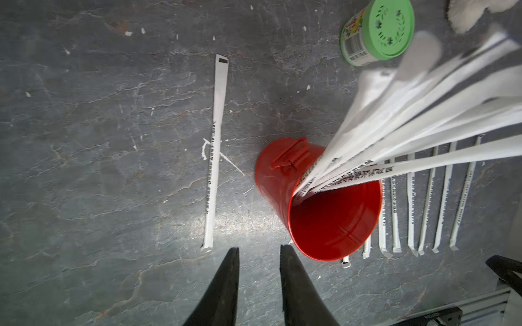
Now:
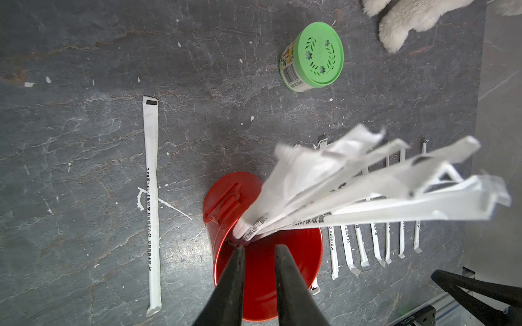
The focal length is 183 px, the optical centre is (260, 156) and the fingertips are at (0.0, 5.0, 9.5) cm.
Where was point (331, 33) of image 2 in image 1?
[405, 3]
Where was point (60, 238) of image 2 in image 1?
[140, 172]
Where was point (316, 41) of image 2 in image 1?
[388, 10]
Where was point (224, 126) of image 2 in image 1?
[282, 92]
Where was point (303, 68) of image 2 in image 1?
[372, 37]
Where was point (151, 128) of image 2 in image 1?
[221, 84]
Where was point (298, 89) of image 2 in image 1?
[357, 63]
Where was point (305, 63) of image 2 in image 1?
[373, 32]
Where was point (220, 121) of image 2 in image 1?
[279, 86]
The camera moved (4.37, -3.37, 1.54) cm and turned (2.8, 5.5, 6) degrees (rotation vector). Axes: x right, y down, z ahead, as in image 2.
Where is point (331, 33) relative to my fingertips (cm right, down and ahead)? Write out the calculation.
Match in image 1: (405, 3)
Lens distortion: small
Corrected for the turn = (405, 3) rotated by (-2.8, -5.5, -6) degrees = (359, 14)
Parallax in x = 359 - 331 = 28 px
Pixels from centre = 359 - 260 = 99 px
Depth = (focal length × move right - pixels from centre × move ahead) / parallax = (183 × 4.37 - 99 × 1.54) / 28 = (799.71 - 152.46) / 28 = 647.25 / 28 = 23.1 cm
Right of the camera ≈ 9.0 cm
Down from the camera ≈ -14.5 cm
From the fingertips = (right, down, depth) - fingertips = (9.0, -14.5, 23.1) - (0.0, 5.0, 9.5) = (9.0, -19.5, 13.6) cm
Between the fingers? no
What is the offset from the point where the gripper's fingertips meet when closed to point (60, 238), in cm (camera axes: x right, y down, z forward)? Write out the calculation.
Match in image 1: (140, 172)
Lens distortion: small
Corrected for the turn = (140, 172) rotated by (-2.8, -5.5, -6) degrees = (115, 197)
Parallax in x = 115 - 60 = 55 px
Pixels from centre = 115 - 260 = -145 px
Depth = (focal length × move right - pixels from centre × move ahead) / parallax = (183 × 4.37 - (-145) × 1.54) / 55 = (799.71 - (-223.3)) / 55 = 1023.01 / 55 = 18.6 cm
Right of the camera ≈ -20.4 cm
Down from the camera ≈ 7.8 cm
From the fingertips = (right, down, depth) - fingertips = (-20.4, 7.8, 18.6) - (0.0, 5.0, 9.5) = (-20.4, 2.8, 9.1) cm
Between the fingers? no
